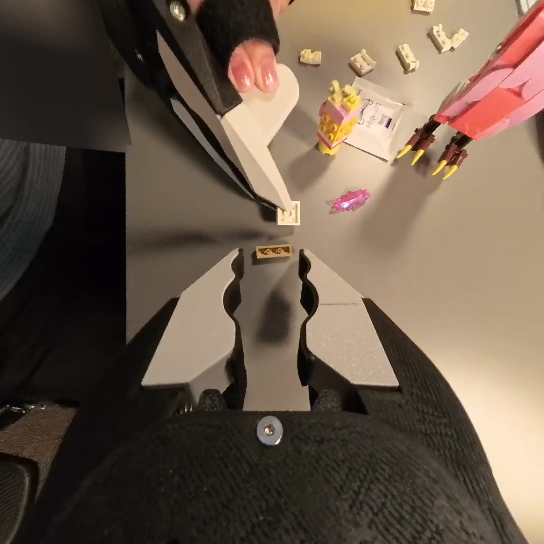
**What distance is the yellow-and-pink brick build at pixel 335,123 from the camera at in mm?**
144

**what is distance of the tan three-stud plate at pixel 273,253 to the camera
(Unit: mm)**
156

**In three-dimensional space, how far apart are the small white square plate at pixel 288,213 and the tan three-stud plate at pixel 273,253 in mm?**
29

**What's the distance to the white sachet at pixel 374,123 from the camera position in mm?**
177

**Is the point at 510,23 more remote from the camera than the grey table at pixel 412,265?**
Yes.

**how far away is the small white square plate at pixel 288,213 from the camera in this shot
(Unit: mm)**
155

**Please determine how far apart the yellow-and-pink brick build at pixel 335,123 and the point at 144,207 are. (Unit: mm)**
141

**what is distance of the point at 144,207 to the camera
(Unit: mm)**
162

